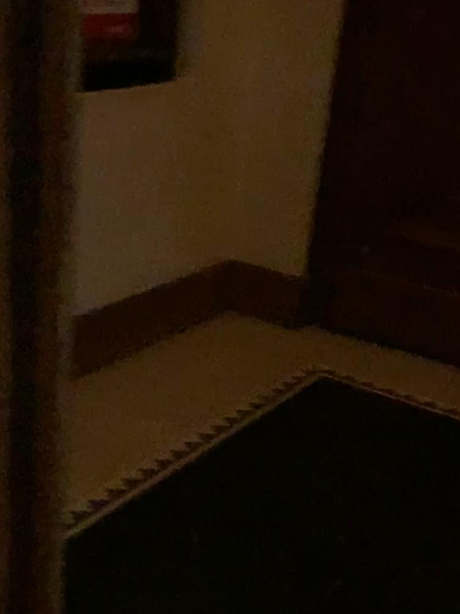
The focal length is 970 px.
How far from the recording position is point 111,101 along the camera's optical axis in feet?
10.8

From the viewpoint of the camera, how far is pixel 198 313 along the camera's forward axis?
403 centimetres

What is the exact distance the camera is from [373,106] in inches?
150

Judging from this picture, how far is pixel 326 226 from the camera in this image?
401 cm

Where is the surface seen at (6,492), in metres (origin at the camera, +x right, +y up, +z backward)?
(-0.14, -0.11, -0.58)

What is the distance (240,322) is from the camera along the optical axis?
4059 mm

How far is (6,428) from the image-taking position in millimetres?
565

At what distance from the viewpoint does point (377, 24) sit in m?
3.73

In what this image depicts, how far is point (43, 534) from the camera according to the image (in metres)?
0.60

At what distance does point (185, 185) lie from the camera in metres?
3.79

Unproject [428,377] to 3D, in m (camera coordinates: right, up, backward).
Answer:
(0.75, -0.27, -3.73)

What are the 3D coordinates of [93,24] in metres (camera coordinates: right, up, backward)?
(-0.45, 0.92, -3.21)
